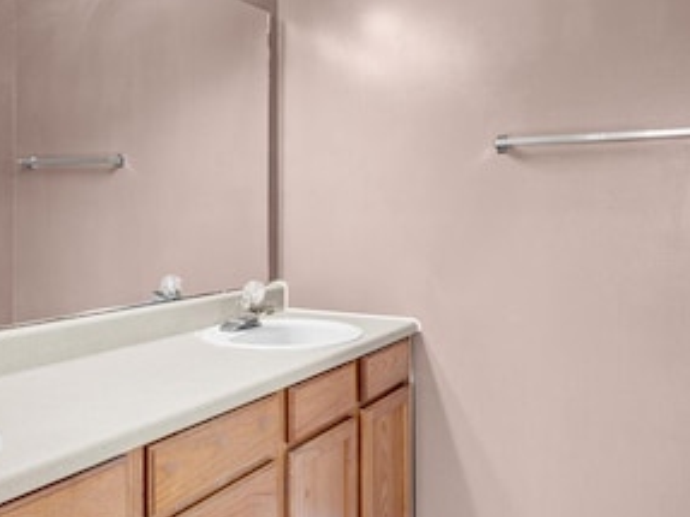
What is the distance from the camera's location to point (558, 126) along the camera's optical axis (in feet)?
6.63

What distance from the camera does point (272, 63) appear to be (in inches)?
95.9

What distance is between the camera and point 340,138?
237cm

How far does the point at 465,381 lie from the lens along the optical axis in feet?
7.30

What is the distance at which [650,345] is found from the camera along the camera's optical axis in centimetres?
195

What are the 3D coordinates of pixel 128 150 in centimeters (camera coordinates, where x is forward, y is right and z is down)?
(192, -64, -32)

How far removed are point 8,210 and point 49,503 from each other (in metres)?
0.83

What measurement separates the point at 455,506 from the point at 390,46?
1.56 m

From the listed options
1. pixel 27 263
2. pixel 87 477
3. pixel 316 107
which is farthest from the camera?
pixel 316 107

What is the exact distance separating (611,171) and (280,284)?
1.21 metres

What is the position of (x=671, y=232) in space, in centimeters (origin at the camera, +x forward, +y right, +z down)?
(191, 92, -8)

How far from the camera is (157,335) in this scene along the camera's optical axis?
6.50ft

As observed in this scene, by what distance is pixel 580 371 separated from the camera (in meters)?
2.05

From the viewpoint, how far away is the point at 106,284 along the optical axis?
1856mm

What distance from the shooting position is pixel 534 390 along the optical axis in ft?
6.97

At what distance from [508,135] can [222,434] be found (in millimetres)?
1269

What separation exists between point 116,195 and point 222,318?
597 mm

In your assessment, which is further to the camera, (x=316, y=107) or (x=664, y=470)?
(x=316, y=107)

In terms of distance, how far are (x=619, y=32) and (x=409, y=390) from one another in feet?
4.26

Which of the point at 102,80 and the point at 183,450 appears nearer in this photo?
the point at 183,450

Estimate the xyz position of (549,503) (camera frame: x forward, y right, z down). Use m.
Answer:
(2.13, 0.62, 0.74)

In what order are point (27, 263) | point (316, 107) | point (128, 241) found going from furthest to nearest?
1. point (316, 107)
2. point (128, 241)
3. point (27, 263)
